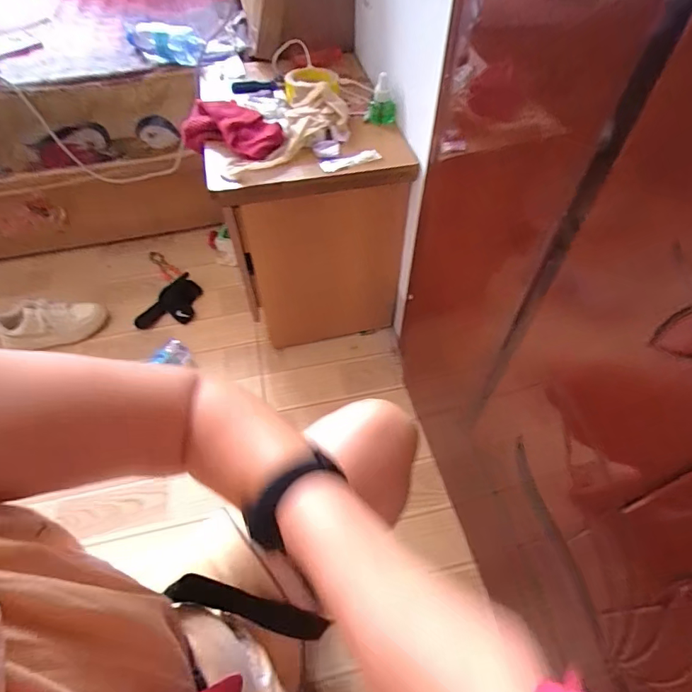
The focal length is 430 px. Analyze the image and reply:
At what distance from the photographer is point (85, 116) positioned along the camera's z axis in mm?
1031

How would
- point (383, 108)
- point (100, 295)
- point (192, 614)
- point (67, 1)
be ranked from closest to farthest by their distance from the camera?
1. point (192, 614)
2. point (383, 108)
3. point (100, 295)
4. point (67, 1)

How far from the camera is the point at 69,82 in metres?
0.986

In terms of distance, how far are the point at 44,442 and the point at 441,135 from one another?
687 mm

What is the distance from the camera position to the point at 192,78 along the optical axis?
1.025 meters

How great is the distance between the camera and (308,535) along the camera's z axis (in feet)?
0.750

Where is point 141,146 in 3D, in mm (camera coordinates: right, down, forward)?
(-517, -506, 1095)

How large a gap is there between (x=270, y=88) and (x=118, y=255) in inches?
28.71

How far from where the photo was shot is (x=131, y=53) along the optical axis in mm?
1077

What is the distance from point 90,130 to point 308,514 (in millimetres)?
1180

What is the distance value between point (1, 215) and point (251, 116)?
2.930 feet

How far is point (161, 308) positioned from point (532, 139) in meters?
0.972

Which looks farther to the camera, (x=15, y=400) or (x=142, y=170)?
(x=142, y=170)

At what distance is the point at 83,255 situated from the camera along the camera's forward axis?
129.1cm

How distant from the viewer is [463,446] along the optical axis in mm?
947

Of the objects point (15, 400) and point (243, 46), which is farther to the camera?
point (243, 46)

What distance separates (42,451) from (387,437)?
0.349 meters

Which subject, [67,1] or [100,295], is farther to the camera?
[67,1]

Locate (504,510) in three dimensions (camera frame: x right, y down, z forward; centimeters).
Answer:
(32.1, 33.4, 88.0)

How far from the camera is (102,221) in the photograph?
1251mm

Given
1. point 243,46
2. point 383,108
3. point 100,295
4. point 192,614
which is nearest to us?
point 192,614

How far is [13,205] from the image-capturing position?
3.816 ft

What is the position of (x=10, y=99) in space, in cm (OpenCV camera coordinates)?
(-74.7, -54.8, 96.1)
